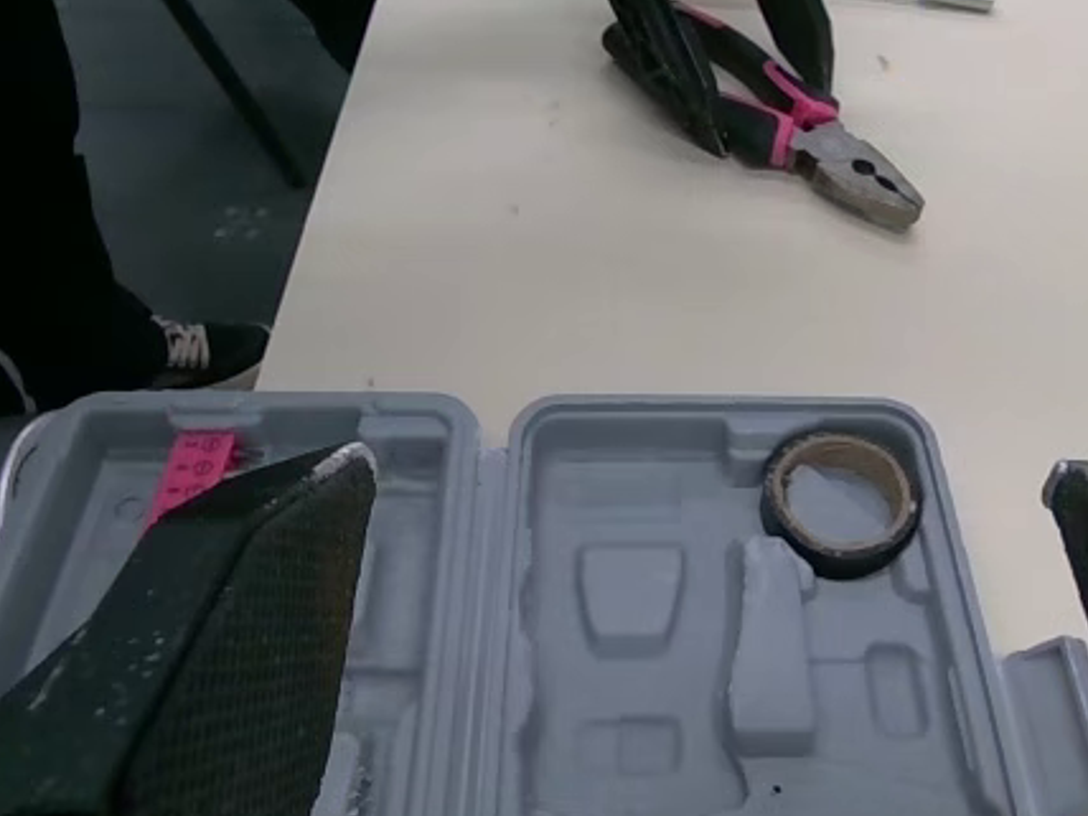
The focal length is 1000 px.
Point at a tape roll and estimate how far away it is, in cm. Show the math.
Pixel: (824, 451)
Endpoints: (778, 448), (898, 550)
Span in pixels = √((898 − 778)² + (550 − 448)²) = 157 px
Actual span ≈ 4.2 cm
Depth = focal length × actual span ÷ span in pixels = 1000 × 4.2 ÷ 157 = 26.8 cm
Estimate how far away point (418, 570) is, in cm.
25.8
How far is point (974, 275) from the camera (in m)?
0.345
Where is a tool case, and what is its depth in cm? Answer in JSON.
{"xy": [631, 738], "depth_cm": 23.8}
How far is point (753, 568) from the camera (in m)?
0.250
